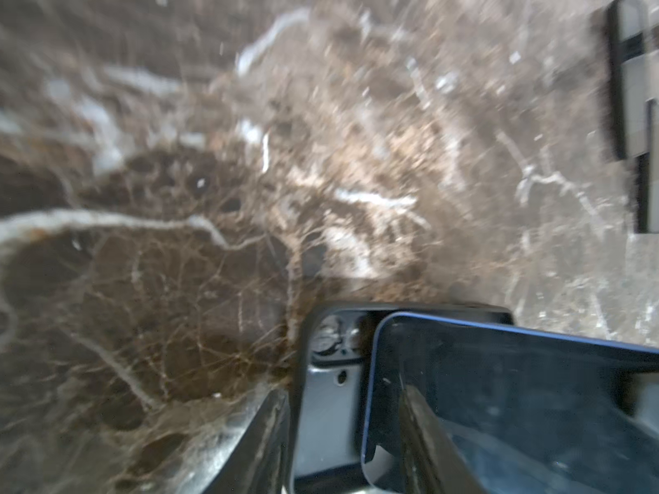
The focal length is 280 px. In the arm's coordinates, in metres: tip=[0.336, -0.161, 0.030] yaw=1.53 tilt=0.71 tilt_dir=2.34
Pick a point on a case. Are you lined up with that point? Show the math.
Case: pixel (306, 385)
Spot straight below the gripper: (312, 382)
Offset right in the picture ≈ -0.003 m
Offset up in the picture ≈ -0.001 m
Picture right, in the arm's axes = (cos(yaw), sin(yaw)) = (cos(1.53), sin(1.53)) = (0.041, 0.999)
Picture up, in the arm's axes = (-sin(yaw), cos(yaw)) = (-0.999, 0.041)
Move = offset right * picture right + offset up * picture up = -0.003 * (0.041, 0.999) + (-0.001) * (-0.999, 0.041) = (0.001, -0.003) m
Goal = tip + move = (0.336, -0.161) + (0.001, -0.003) = (0.337, -0.164) m
Distance to move = sqrt(0.001^2 + (-0.003)^2) = 0.003 m
Lined up (within 0.02 m)? 0.003 < 0.02, so yes
